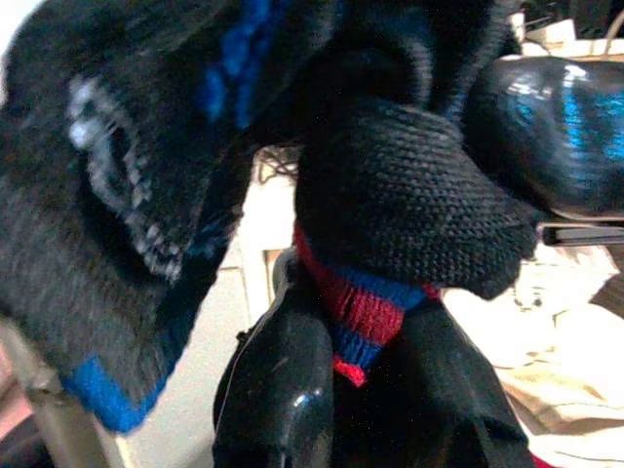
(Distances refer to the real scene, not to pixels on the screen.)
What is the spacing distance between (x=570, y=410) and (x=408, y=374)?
0.287 m

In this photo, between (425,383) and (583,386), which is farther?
(583,386)

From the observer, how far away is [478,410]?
0.185 ft

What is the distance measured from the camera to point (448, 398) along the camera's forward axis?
58 mm

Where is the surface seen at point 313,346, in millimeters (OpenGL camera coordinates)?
(-1, -17, -61)

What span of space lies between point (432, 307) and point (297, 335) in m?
0.023

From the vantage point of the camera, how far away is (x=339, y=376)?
0.068 metres

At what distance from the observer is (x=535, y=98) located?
0.055 meters

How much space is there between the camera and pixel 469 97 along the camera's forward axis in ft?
0.186

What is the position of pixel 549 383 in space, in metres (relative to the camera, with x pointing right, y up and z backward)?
(0.178, -0.115, -0.305)

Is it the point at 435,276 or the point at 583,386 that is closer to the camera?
the point at 435,276

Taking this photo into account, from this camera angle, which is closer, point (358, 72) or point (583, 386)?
point (358, 72)

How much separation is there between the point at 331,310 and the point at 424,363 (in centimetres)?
1.7

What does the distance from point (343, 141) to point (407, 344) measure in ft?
0.112

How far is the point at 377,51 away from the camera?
5.5 centimetres

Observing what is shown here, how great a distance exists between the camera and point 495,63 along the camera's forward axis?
5.6 cm

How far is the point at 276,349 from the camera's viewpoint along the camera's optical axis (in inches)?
2.41

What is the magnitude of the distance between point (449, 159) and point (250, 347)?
0.137ft

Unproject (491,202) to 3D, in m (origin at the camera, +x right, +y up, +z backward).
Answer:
(0.024, 0.004, -0.055)

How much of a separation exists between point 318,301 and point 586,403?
309 millimetres

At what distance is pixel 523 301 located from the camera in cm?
37.3
